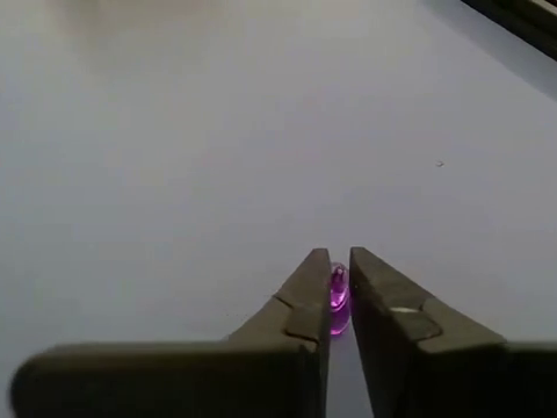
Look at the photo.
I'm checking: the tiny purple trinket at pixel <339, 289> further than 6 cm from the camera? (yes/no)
Yes.
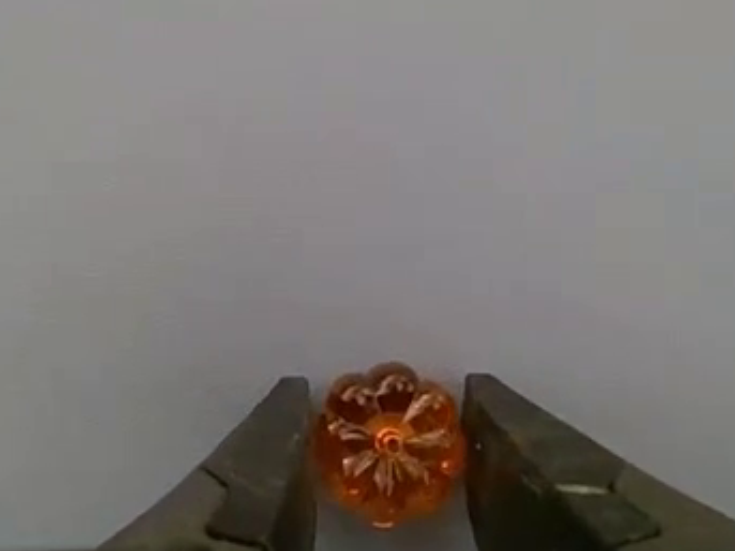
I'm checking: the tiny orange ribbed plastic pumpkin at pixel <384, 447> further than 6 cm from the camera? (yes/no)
Yes.
